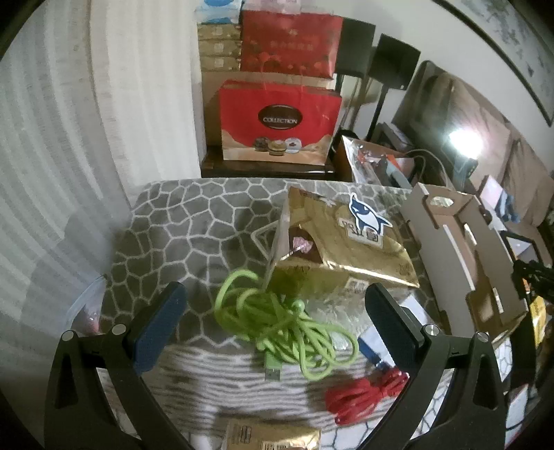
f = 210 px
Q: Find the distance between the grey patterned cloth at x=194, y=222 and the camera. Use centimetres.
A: 25.0
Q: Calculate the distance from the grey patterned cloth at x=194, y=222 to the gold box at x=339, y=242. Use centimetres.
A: 17.5
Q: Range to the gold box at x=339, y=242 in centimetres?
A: 15.9
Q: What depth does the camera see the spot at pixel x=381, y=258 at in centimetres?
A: 15.6
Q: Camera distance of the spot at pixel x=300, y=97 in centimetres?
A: 47.2
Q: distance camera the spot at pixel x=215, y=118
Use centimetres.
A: 58.6
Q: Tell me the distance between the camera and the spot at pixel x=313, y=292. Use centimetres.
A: 16.5
